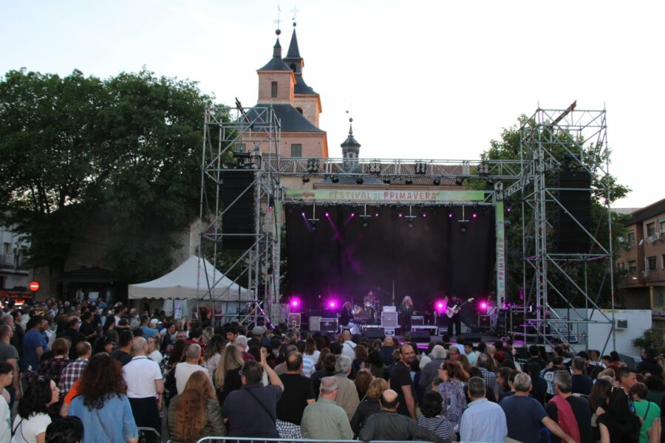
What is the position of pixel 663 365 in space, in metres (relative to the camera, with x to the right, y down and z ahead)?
(3.74, 1.62, 7.15)

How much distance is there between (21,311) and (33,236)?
17.7 m

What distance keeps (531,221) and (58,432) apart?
1707 cm

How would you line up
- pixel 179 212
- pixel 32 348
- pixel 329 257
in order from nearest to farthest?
pixel 32 348, pixel 329 257, pixel 179 212

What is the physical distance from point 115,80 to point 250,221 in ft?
52.6

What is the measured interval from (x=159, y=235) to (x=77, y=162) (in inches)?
190

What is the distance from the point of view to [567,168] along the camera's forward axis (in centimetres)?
1583

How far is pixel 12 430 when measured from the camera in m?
4.42

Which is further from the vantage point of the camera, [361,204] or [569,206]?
[361,204]

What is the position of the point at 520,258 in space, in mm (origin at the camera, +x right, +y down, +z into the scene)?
(7602, 1479, 25609)

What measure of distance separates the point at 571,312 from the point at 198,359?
16397 mm

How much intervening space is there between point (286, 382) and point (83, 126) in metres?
26.6

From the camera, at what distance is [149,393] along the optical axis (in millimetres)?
5742

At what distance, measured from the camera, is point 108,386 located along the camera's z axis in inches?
175

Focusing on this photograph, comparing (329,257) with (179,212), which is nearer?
(329,257)

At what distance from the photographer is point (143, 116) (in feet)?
92.0

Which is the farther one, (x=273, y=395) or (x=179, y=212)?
(x=179, y=212)

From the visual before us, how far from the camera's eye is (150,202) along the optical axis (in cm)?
2822

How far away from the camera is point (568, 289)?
26750 mm

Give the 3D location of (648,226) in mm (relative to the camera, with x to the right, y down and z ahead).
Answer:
(17562, 267, 35219)

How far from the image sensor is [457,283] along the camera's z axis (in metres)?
21.9

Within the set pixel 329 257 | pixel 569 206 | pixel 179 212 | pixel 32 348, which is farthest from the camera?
pixel 179 212

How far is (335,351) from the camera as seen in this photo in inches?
293
